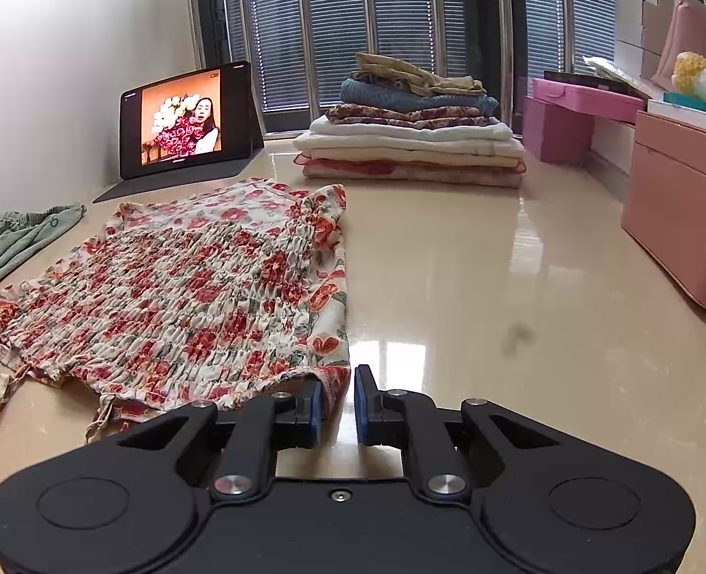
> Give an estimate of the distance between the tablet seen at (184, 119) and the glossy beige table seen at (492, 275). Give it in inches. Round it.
24 in.
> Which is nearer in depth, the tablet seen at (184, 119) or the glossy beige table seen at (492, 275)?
The glossy beige table.
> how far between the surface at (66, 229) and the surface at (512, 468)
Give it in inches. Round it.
23 in.
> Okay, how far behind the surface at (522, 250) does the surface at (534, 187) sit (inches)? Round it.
5 in.
